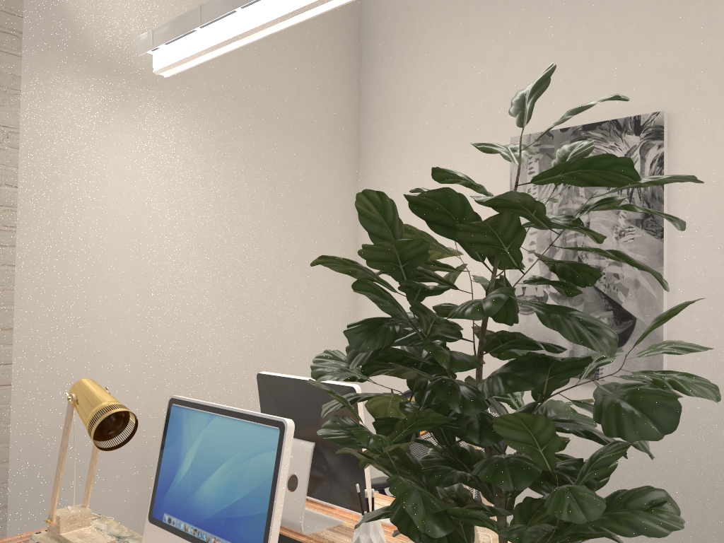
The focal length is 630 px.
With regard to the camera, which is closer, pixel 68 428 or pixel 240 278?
pixel 68 428

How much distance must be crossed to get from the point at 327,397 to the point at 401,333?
1.32 meters

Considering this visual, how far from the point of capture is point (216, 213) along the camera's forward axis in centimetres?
314

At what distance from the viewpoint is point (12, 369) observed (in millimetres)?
2428

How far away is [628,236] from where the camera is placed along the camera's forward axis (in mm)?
2775

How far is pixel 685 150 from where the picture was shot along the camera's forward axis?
8.78 ft

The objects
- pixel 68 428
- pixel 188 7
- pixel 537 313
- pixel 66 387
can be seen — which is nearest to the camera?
pixel 537 313

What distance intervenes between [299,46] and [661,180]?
10.4 feet

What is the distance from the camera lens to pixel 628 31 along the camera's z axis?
9.35 feet

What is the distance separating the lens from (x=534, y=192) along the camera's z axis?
3.08m

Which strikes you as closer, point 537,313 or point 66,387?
point 537,313

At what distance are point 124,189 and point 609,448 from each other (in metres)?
2.57

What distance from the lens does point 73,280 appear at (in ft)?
8.54

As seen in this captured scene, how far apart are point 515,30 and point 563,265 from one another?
2.81 meters

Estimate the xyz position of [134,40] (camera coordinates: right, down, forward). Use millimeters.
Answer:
(-1021, -1080, 2816)

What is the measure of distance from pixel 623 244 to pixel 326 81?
196 cm

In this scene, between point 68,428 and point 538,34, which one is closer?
point 68,428

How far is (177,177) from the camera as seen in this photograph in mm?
2974

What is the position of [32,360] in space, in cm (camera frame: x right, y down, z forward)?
(-131, 31, 248)

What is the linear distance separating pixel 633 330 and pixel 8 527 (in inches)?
105

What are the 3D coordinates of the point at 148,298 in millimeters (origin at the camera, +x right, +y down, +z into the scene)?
(-975, 77, 2857)

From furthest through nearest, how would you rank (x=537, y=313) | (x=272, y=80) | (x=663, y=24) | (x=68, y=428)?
(x=272, y=80)
(x=663, y=24)
(x=68, y=428)
(x=537, y=313)

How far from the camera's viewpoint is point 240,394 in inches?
128
